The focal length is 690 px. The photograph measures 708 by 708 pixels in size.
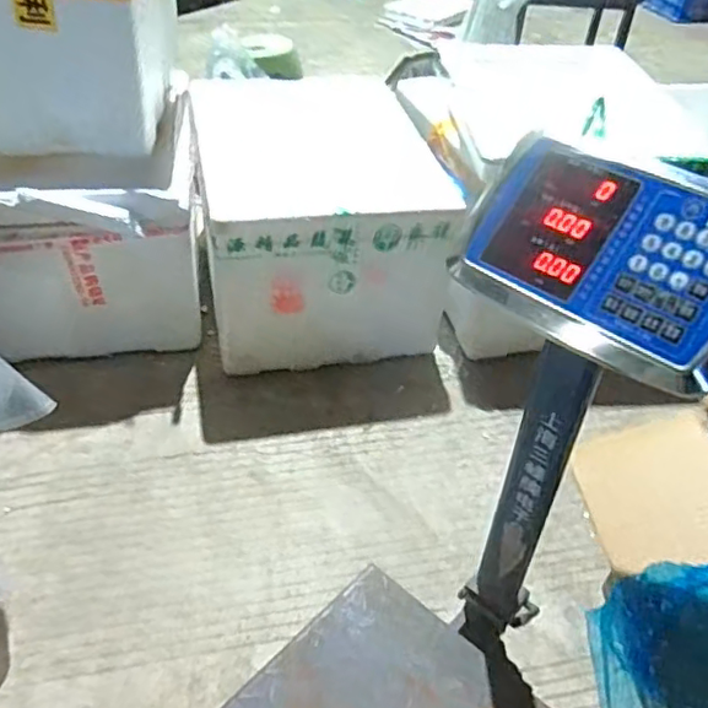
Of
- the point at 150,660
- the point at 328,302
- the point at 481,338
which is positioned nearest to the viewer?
the point at 150,660

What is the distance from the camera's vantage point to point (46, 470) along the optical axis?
1177mm

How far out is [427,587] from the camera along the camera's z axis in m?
1.031

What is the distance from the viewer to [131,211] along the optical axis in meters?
1.181

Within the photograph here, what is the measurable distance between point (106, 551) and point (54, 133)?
2.366ft

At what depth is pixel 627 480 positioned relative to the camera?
0.767 m

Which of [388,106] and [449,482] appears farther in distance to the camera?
[388,106]

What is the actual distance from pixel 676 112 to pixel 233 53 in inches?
47.44

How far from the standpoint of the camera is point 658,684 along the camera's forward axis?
603mm

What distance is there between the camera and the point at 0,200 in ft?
3.673

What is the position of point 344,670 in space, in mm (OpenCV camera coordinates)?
(-12, 395, 843)

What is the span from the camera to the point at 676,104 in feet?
6.052

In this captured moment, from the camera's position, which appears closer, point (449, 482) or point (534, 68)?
point (449, 482)

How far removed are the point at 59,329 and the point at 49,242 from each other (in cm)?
17.1

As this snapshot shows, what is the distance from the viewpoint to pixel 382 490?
3.824 feet

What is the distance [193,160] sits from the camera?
125.9 centimetres

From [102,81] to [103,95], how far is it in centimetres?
2.3

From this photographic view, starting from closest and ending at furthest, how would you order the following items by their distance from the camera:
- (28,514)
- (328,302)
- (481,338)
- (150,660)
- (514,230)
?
(514,230)
(150,660)
(28,514)
(328,302)
(481,338)

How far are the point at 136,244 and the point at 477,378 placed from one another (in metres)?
0.734

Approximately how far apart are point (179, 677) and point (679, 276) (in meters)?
0.808

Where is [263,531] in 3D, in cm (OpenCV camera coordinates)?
(-14.7, 28.9, 110.1)

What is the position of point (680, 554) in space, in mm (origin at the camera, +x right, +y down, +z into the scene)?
(331, 204, 696)
